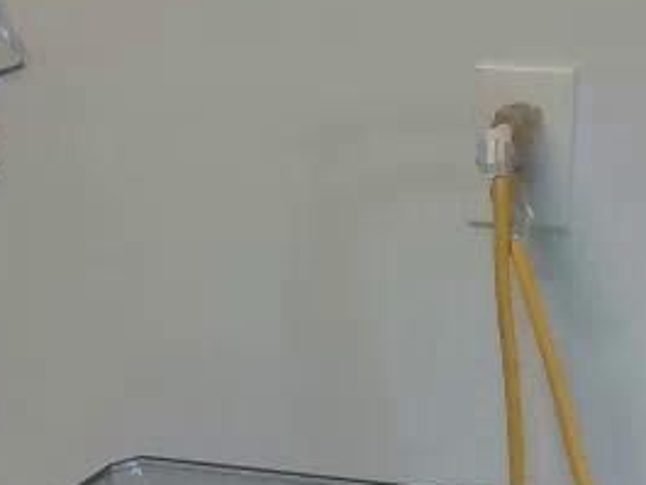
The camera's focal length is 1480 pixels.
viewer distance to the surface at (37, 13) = 1.25m
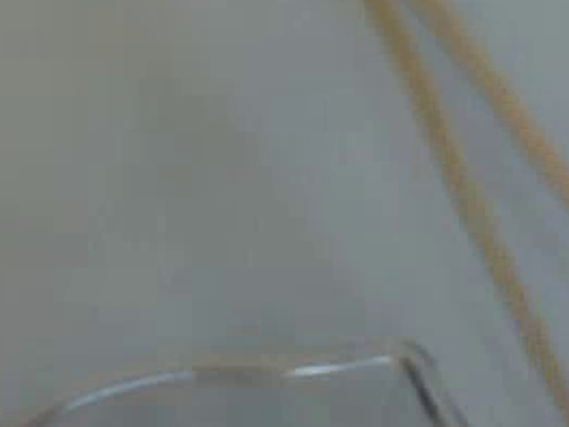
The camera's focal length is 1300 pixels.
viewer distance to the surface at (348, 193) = 1.17m
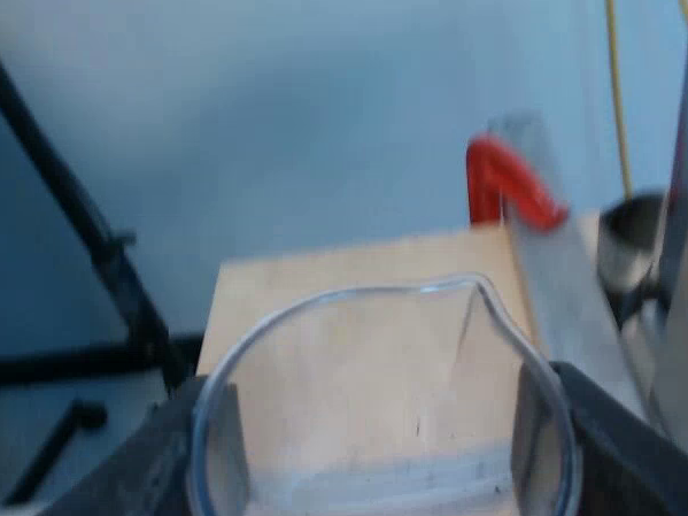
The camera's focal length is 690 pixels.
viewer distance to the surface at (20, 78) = 1.13m
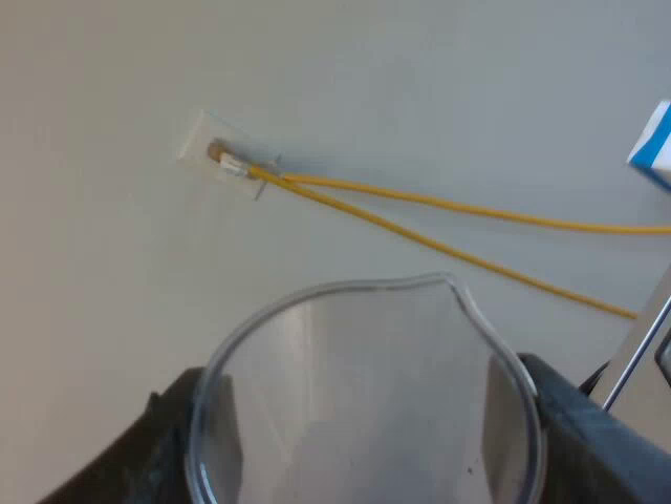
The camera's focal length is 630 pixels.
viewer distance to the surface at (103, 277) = 0.91m
